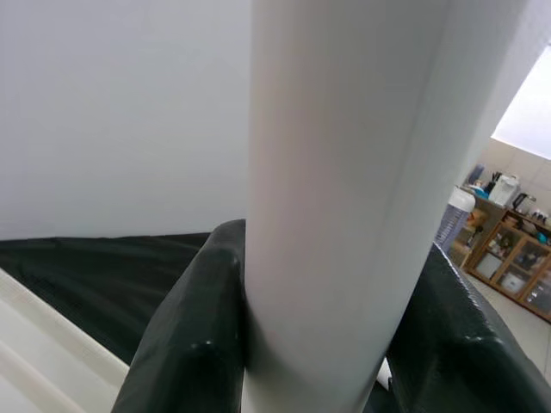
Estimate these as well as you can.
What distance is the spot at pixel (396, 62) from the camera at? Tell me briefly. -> The depth is 52 mm.
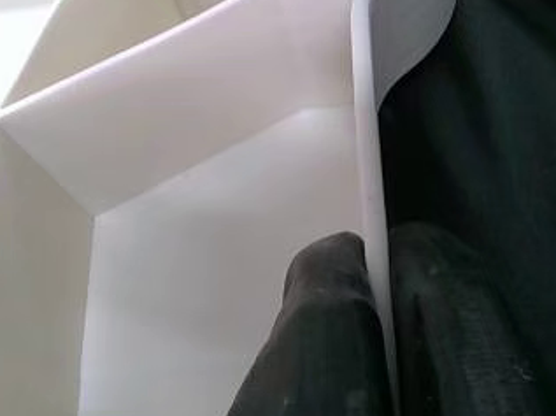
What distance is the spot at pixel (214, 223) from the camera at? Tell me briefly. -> The depth is 148 mm.
